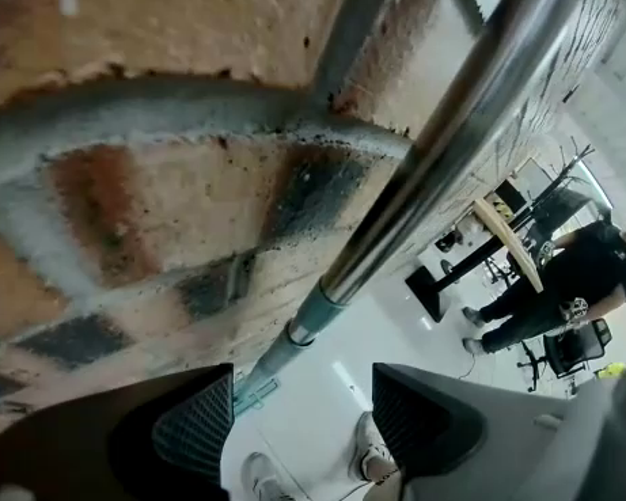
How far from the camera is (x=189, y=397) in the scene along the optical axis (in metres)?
0.05

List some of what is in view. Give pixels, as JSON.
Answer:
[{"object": "mop", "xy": [447, 160]}]

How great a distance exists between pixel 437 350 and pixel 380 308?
1.751ft

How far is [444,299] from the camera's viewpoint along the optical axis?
1.51 metres

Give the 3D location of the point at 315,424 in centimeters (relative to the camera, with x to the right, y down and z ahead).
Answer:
(2.0, 68.4, 64.9)

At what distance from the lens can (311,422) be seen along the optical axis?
64.8cm

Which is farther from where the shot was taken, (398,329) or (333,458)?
(398,329)

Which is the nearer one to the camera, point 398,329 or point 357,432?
point 357,432

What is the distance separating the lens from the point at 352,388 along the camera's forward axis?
2.654 feet

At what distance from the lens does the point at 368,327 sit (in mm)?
1075

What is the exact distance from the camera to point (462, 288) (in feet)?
6.09

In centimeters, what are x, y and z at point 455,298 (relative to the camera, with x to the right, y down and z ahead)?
(132.9, 41.6, 168.0)

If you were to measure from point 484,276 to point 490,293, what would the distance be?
29.3 centimetres

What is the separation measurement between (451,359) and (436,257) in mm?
1076

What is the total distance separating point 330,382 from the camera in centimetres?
79.5

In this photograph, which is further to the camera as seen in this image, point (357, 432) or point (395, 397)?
point (357, 432)

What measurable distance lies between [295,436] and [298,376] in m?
0.24

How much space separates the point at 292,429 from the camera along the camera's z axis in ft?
1.99
